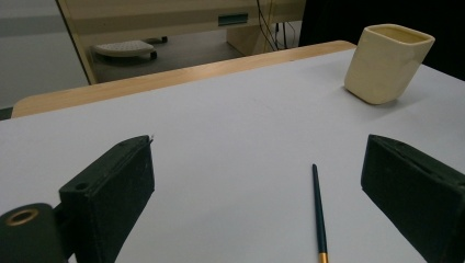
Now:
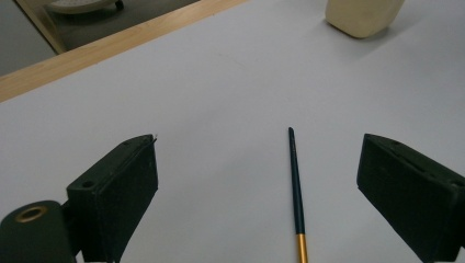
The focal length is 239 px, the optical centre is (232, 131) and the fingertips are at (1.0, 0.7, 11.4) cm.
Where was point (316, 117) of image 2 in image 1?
[337, 160]
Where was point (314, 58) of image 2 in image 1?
[334, 114]
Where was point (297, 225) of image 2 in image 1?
[320, 244]
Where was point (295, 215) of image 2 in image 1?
[318, 236]
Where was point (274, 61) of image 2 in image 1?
[299, 112]
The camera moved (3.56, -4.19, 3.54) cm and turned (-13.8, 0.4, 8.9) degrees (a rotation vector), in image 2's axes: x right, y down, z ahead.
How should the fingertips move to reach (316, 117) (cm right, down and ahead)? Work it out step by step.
In image 1: (337, 160)
Lens distortion: small
With the camera's turn undone = (337, 160) rotated by (13.8, -0.4, -8.9) degrees = (335, 86)
Disparity in y = 86 - 117 = -31 px
Pixels from centre = 86 - 131 = -45 px
Depth = (focal length × move down - pixels from centre × move ahead) / disparity = (239 × (-4.19) - (-45) × 3.54) / (-31) = (-1001.41 - (-159.3)) / (-31) = -842.11 / (-31) = 27.2 cm
Right of the camera = (x - centre x) × depth / focal length = (316 - 232) × 27.2 / 239 = 9.6 cm
Down from the camera = (y - centre y) × depth / focal length = (117 - 131) × 27.2 / 239 = -1.6 cm
Offset = (right, down, depth) - fingertips = (9.6, -1.6, 27.2) - (1.0, 0.7, 11.4) = (8.6, -2.3, 15.8) cm
If I closed now, would that point be between the fingertips? no
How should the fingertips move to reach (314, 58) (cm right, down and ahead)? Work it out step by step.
In image 1: (334, 114)
Lens distortion: small
With the camera's turn undone = (334, 114) rotated by (13.8, -0.4, -8.9) degrees = (329, 38)
Disparity in y = 38 - 58 = -20 px
Pixels from centre = 38 - 131 = -93 px
Depth = (focal length × move down - pixels from centre × move ahead) / disparity = (239 × (-4.19) - (-93) × 3.54) / (-20) = (-1001.41 - (-329.22)) / (-20) = -672.19 / (-20) = 33.6 cm
Right of the camera = (x - centre x) × depth / focal length = (314 - 232) × 33.6 / 239 = 11.5 cm
Down from the camera = (y - centre y) × depth / focal length = (58 - 131) × 33.6 / 239 = -10.3 cm
Offset = (right, down, depth) - fingertips = (11.5, -10.3, 33.6) - (1.0, 0.7, 11.4) = (10.5, -11.0, 22.2) cm
If I closed now, would that point be between the fingertips? no
